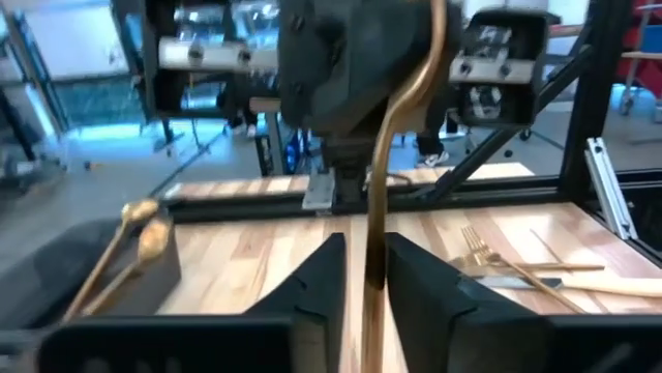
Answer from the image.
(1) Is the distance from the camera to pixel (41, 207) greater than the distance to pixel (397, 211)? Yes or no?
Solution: yes
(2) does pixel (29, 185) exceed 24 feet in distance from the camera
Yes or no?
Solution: no
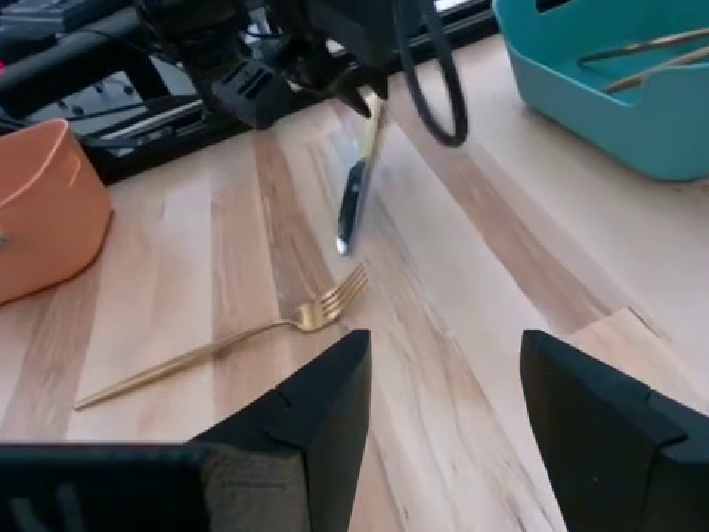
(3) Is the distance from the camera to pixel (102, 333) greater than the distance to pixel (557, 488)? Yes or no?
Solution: yes
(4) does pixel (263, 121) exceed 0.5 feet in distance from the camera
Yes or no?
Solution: yes
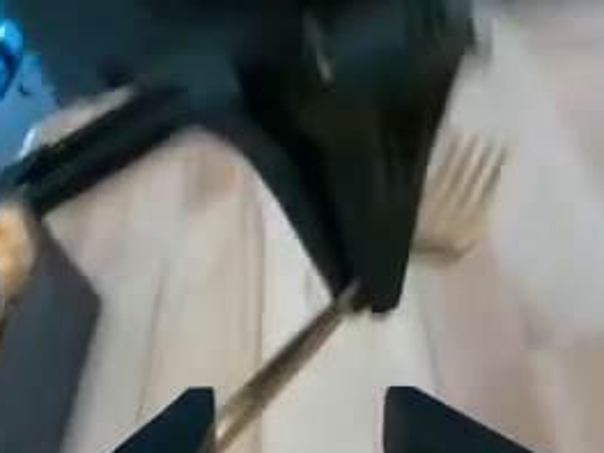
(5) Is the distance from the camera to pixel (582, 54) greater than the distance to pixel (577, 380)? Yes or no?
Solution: yes
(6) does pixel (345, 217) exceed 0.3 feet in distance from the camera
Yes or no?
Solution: yes
